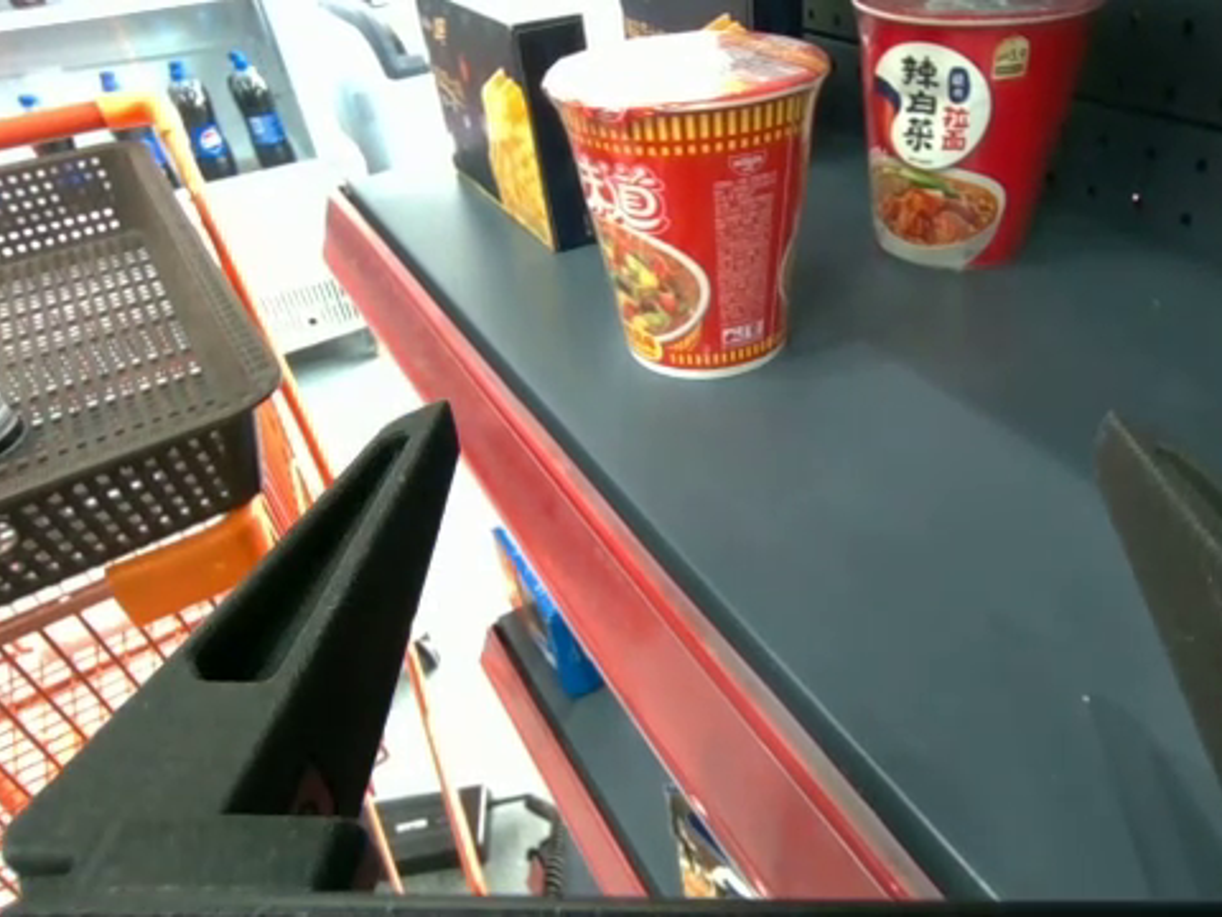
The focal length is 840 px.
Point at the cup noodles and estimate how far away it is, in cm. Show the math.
Pixel: (686, 207)
Endpoints: (597, 233), (808, 165)
Size in pixels = √((808 - 597)² + (233 - 165)²) = 222 px
Real size ≈ 7.0 cm
Distance from the camera = focal length · real size / size in pixels = 840 · 7.0 / 222 = 26.5 cm
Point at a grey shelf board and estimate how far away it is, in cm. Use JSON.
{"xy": [981, 561], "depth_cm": 22.8}
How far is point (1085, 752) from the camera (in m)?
0.181
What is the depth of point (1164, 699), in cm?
19.0
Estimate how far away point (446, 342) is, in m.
0.325
